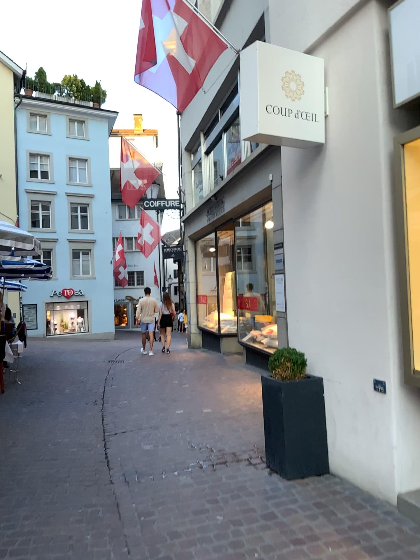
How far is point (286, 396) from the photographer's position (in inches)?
134

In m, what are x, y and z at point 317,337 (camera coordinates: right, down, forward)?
(0.82, 0.48, 3.57)

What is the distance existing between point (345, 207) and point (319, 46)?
1259 millimetres

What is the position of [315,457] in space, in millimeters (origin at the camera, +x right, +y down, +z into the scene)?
(782, 1352, 3453)

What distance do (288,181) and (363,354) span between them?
1562mm

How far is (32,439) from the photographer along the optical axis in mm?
4441

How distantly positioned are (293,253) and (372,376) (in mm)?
1251

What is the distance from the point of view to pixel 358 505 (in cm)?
293

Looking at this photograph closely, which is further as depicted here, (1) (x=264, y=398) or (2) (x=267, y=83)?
(1) (x=264, y=398)

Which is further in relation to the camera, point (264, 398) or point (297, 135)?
point (264, 398)

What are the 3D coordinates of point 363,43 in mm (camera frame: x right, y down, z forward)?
(980, -1464, 2977)

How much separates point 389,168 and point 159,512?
8.47 feet

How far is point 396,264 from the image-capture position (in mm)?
2795

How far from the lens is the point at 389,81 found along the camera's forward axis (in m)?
2.84

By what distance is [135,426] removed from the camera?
4777mm

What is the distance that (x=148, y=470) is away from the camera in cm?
379

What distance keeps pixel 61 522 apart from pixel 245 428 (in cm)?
207

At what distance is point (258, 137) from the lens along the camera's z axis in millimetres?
3178

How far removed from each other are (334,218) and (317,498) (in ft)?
6.20

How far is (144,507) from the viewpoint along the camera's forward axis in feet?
10.0
